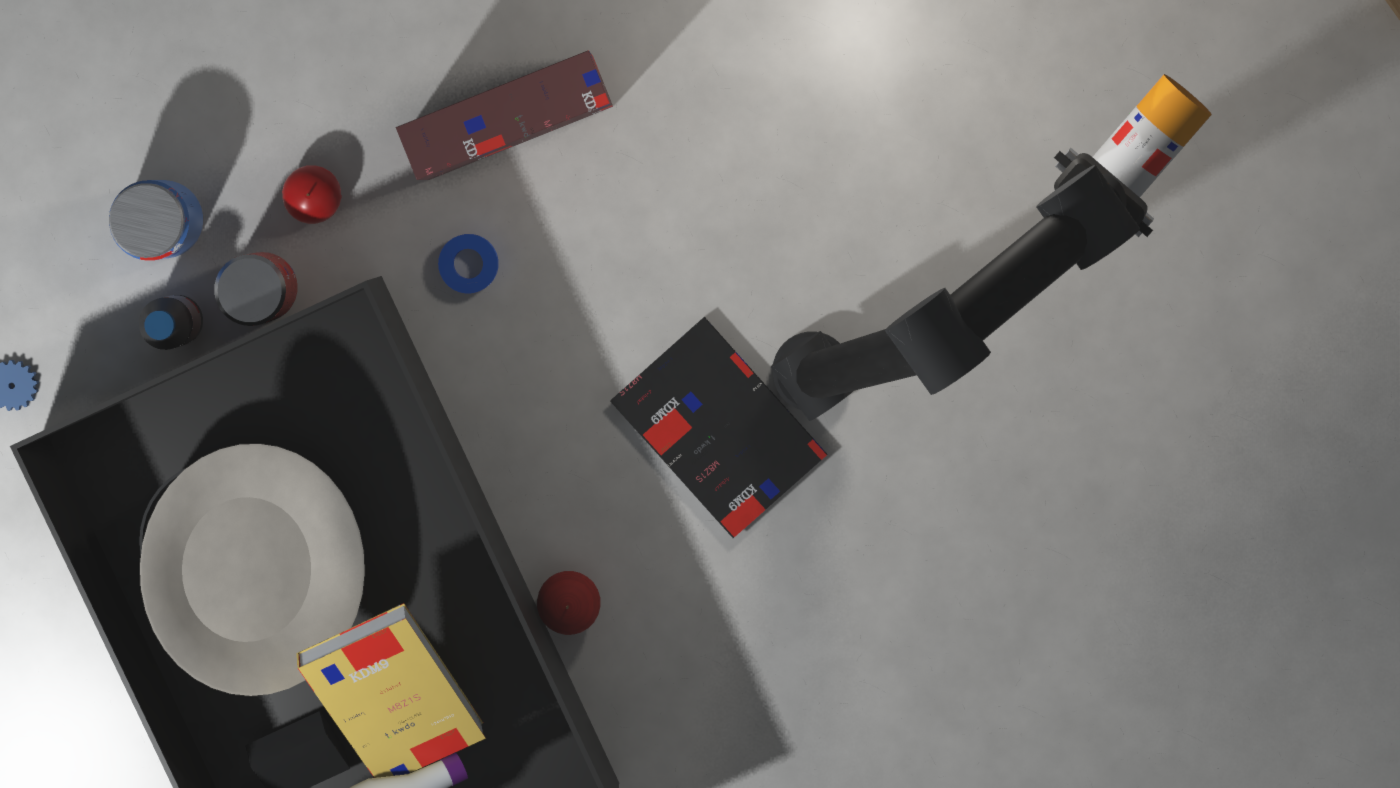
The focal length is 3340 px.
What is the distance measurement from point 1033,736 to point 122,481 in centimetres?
101.2

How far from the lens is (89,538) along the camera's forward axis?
11.580 feet

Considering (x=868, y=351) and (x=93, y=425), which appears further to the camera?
(x=93, y=425)

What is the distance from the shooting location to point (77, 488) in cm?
356.2

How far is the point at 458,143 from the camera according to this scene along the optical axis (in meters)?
3.385

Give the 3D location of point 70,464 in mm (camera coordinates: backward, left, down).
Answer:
(-3561, 671, 75)

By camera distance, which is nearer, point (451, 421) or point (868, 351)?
point (868, 351)

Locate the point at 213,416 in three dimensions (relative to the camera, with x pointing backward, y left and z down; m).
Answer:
(-3.558, 0.518, 0.024)

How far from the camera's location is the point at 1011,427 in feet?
11.689

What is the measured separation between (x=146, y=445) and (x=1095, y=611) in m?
1.029

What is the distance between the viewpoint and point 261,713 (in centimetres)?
357.8

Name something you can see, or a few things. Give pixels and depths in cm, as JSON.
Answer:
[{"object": "book", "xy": [718, 427], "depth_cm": 354.8}]

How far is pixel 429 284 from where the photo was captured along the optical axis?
3.552 metres

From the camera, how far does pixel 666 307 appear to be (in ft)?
11.660

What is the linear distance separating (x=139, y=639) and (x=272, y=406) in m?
0.284

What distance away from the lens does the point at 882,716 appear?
3.582 m

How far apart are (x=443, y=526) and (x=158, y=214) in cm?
45.3
